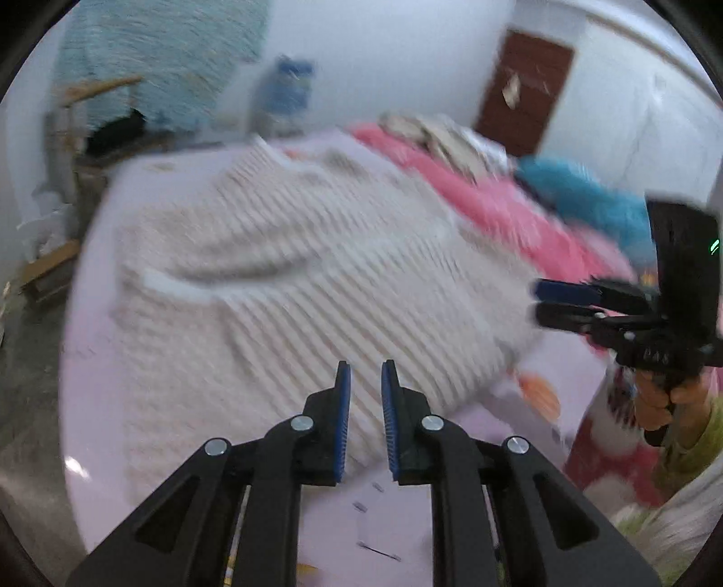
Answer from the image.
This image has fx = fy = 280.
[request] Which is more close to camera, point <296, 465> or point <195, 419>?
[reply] point <296, 465>
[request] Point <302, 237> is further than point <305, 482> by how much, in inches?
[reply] 7.8 in
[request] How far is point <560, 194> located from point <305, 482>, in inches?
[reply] 37.7 in
